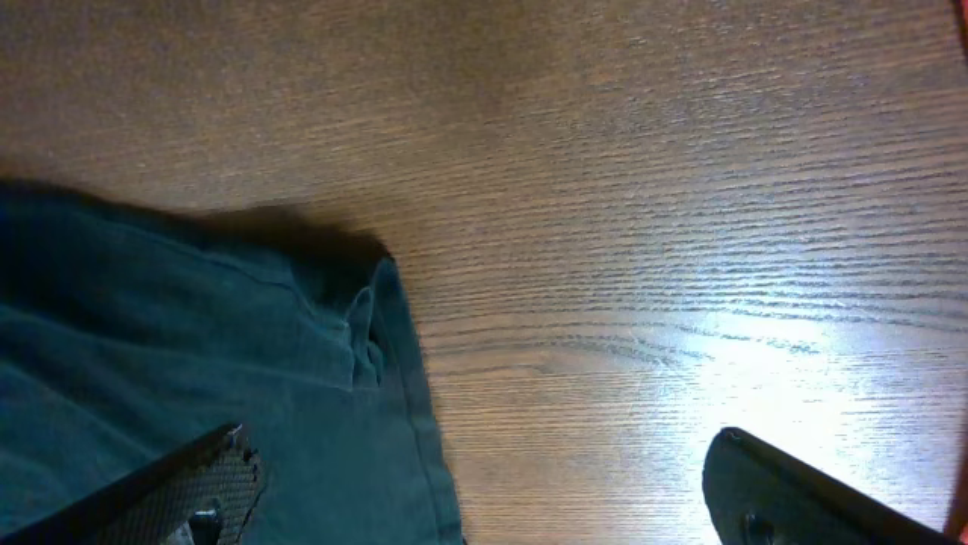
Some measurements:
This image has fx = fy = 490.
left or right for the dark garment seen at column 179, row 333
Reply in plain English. I'm going with left.
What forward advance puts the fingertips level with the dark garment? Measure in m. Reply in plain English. That'd be 0.11 meters.
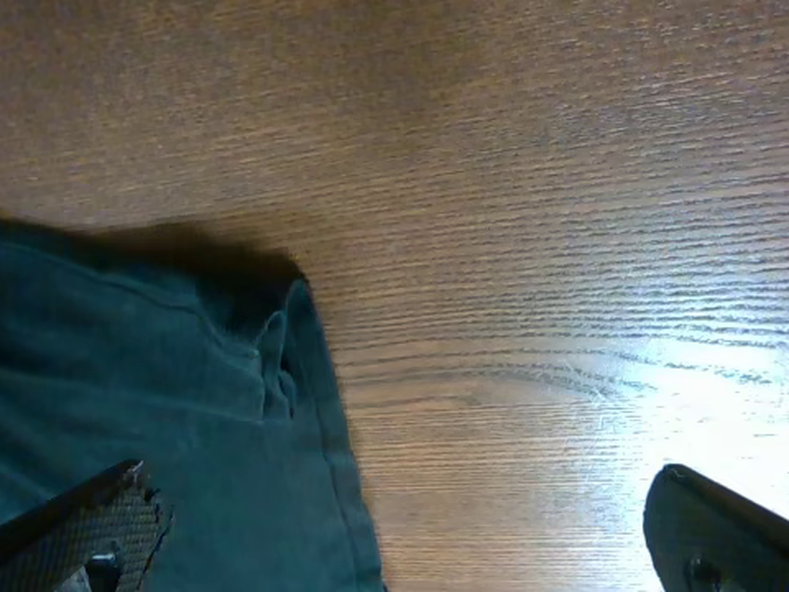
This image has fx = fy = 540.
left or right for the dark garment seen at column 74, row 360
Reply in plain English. I'm going with left.
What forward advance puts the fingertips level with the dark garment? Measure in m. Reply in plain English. That'd be 0.11 meters.
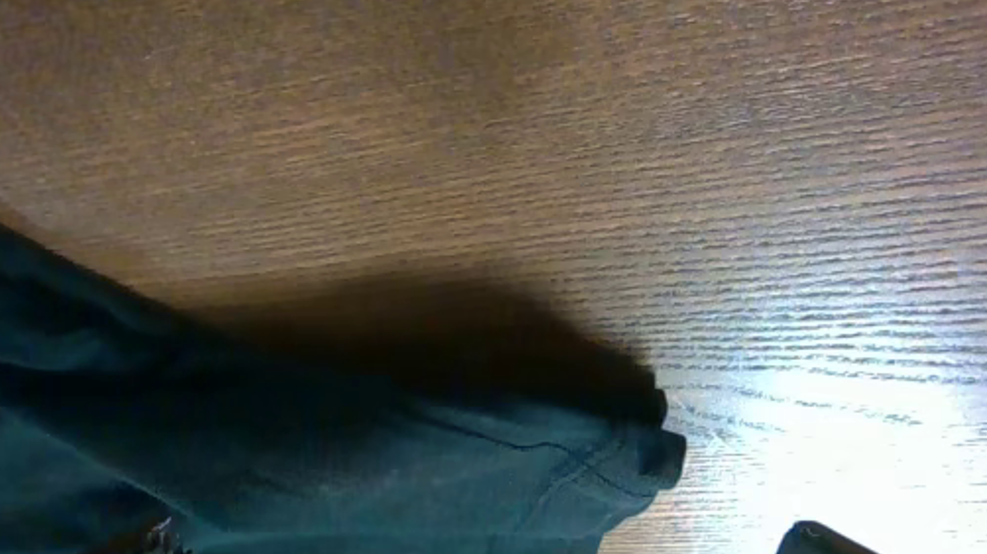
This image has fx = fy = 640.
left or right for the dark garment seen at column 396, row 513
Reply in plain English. I'm going with left.
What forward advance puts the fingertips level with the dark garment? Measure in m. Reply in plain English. That'd be 0.08 meters.
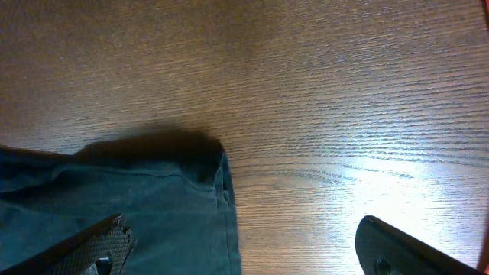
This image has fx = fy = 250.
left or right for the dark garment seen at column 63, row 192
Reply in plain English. I'm going with left.
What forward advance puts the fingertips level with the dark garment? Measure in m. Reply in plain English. That'd be 0.11 meters.
